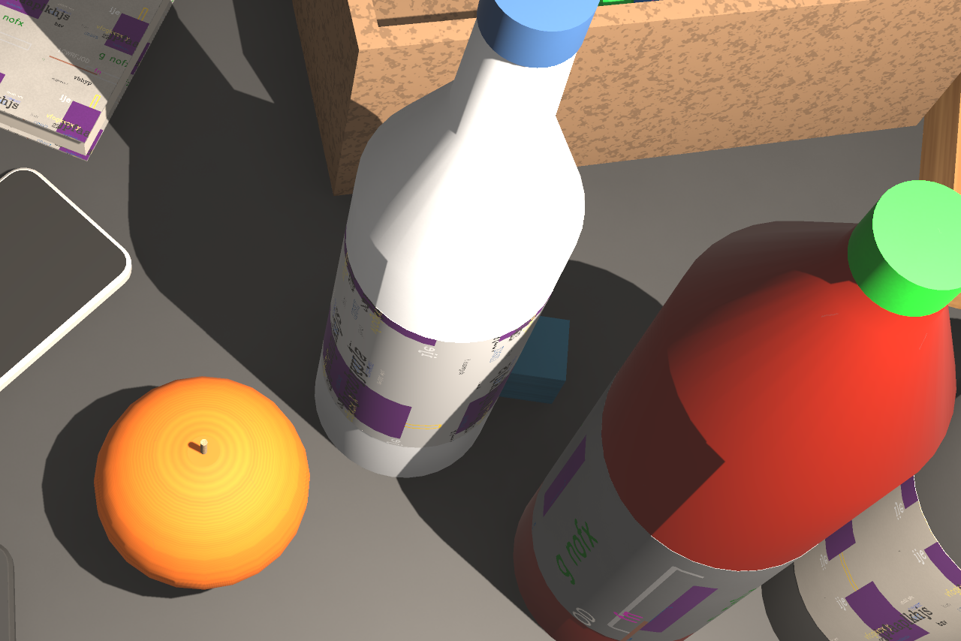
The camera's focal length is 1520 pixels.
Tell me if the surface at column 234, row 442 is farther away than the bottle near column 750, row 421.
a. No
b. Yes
b.
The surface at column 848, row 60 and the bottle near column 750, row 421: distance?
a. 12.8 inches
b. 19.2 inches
a.
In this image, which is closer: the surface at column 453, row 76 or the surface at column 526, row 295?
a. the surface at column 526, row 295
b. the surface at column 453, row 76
a.
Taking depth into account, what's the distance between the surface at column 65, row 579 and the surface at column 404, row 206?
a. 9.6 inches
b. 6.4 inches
a.
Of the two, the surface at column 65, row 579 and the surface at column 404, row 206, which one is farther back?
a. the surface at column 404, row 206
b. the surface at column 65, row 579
b.
